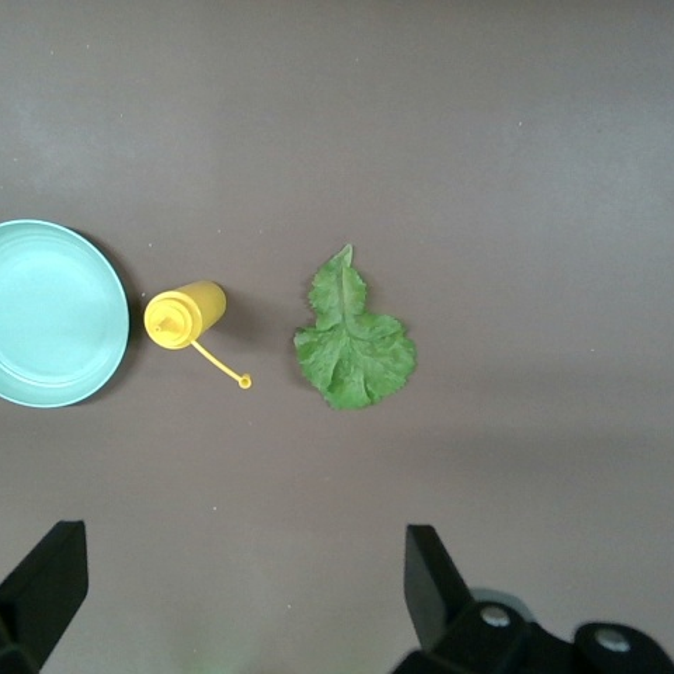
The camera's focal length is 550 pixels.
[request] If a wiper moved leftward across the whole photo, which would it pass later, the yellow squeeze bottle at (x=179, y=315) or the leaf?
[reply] the yellow squeeze bottle
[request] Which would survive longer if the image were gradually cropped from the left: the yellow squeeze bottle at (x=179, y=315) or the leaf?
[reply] the leaf
